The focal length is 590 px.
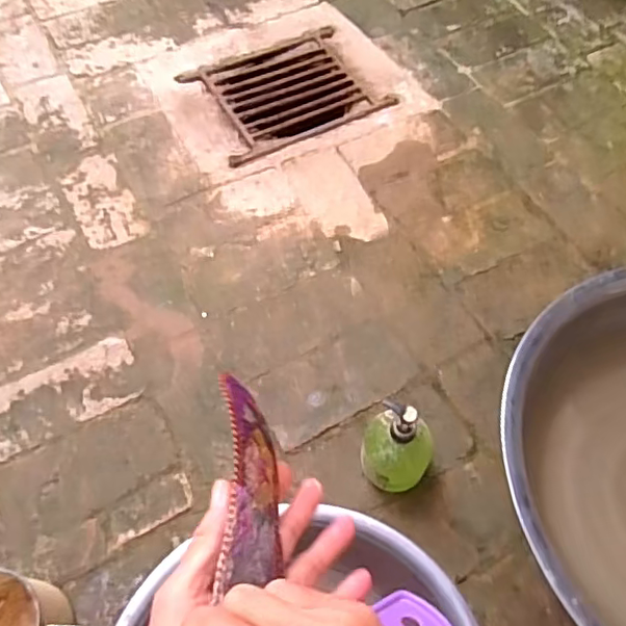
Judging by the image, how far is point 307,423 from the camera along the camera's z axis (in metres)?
0.805

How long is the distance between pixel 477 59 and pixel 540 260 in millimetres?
479

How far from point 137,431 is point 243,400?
18.57 inches

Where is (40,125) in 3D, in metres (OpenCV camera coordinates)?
(-0.487, -0.335, 1.061)

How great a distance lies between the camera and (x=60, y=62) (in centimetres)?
114.3

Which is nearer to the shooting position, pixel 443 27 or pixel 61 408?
pixel 61 408

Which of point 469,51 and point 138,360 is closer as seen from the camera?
point 138,360

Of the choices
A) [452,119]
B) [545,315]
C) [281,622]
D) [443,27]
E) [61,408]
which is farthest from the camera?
[443,27]

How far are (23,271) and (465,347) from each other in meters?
0.678

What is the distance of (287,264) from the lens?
36.82 inches

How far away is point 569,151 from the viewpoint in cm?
106.6

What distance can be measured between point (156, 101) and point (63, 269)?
15.20 inches

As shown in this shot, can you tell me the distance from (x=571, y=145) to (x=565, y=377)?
510 millimetres

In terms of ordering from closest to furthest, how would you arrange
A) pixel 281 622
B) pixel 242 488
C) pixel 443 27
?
pixel 281 622 < pixel 242 488 < pixel 443 27

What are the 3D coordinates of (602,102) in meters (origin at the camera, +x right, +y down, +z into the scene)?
(0.548, -0.399, 1.126)

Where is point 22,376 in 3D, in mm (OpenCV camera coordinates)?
(-404, 89, 827)

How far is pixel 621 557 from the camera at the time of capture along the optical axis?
2.289 feet

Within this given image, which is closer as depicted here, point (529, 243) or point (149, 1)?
point (529, 243)

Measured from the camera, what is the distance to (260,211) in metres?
0.983

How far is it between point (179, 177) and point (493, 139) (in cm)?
56.6

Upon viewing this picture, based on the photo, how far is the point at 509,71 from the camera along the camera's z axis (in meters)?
1.166

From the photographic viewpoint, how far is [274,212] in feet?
3.227

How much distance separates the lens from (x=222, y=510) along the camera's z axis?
1.026 ft
